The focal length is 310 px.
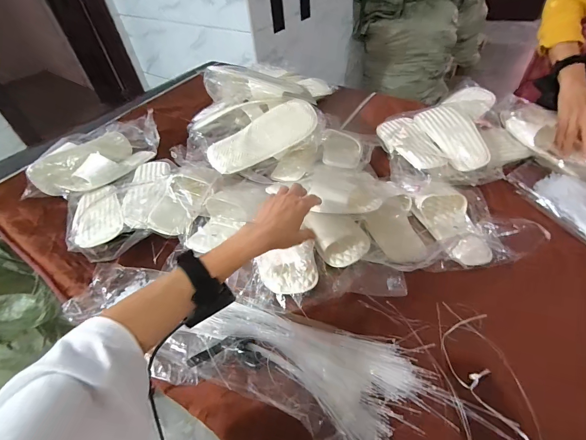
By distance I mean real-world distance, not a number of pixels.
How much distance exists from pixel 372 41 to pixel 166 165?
7.631 ft

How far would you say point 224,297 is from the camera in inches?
16.03

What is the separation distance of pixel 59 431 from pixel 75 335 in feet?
0.28

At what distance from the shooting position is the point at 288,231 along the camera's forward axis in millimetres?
420

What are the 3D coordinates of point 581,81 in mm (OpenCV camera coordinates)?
(678, -325, 726)

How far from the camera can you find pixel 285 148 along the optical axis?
710 millimetres

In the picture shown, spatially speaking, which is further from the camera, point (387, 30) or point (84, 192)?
point (387, 30)

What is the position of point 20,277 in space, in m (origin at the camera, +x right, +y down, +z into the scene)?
(-0.995, 0.210, 1.131)

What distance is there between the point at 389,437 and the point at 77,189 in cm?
78.1

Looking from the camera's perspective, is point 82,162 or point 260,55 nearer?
point 82,162

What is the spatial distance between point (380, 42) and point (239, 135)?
7.448ft

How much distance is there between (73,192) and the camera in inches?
27.74

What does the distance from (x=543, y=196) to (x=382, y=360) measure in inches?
19.16

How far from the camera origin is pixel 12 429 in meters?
0.21

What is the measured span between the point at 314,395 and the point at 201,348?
0.19 metres

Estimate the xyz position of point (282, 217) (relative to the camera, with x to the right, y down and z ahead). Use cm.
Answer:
(-1.4, -0.4, 41.7)

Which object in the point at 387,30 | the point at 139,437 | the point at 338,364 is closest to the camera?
the point at 139,437

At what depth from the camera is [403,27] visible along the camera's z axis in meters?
2.38

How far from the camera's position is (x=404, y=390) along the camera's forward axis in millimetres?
408

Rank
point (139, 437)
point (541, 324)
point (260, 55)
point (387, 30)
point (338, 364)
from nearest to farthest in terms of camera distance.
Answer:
1. point (139, 437)
2. point (338, 364)
3. point (541, 324)
4. point (260, 55)
5. point (387, 30)

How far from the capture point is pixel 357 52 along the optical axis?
2578 mm

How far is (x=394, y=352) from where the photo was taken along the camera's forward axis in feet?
1.47

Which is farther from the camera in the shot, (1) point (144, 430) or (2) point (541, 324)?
(2) point (541, 324)
